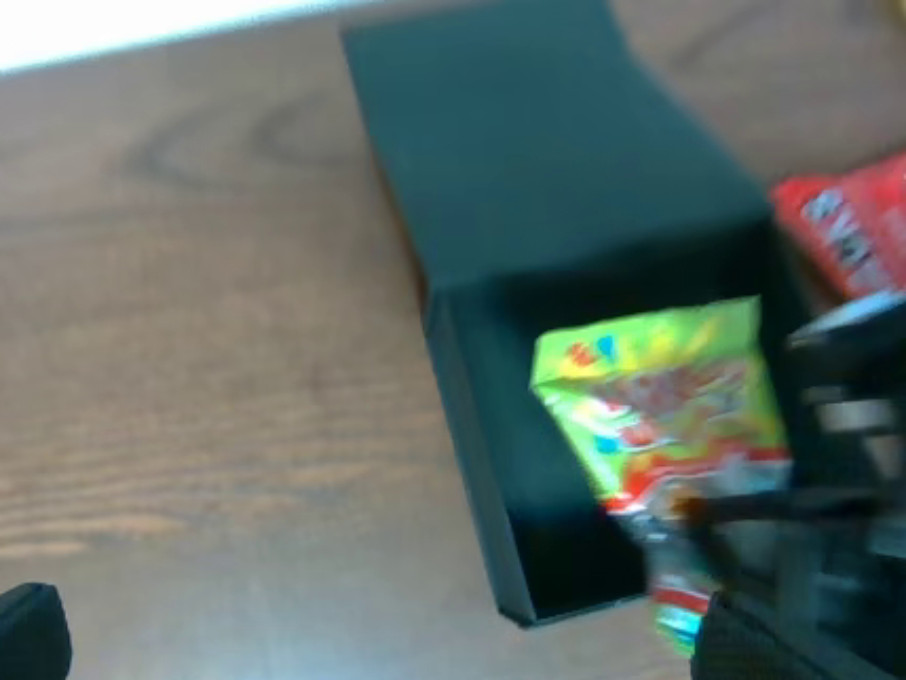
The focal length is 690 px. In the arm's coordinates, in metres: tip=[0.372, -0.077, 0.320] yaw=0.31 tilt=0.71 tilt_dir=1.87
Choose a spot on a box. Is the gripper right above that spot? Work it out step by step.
Box: at (583, 212)
Spot straight below the gripper: (369, 575)
Offset right in the picture ≈ 0.121 m
Offset up in the picture ≈ 0.203 m
Picture right, in the arm's axes = (cos(yaw), sin(yaw)) = (cos(0.31), sin(0.31)) = (0.952, 0.305)
Picture up, in the arm's axes = (-sin(yaw), cos(yaw)) = (-0.305, 0.952)
Move = offset right · picture right + offset up · picture up = 0.121 · (0.952, 0.305) + 0.203 · (-0.305, 0.952) = (0.053, 0.230) m
Goal = tip + move = (0.372, -0.077) + (0.053, 0.230) = (0.425, 0.153) m
Length of the move = √(0.053² + 0.230²) = 0.236 m
Lined up (within 0.02 m)? 0.236 ≥ 0.02, so no
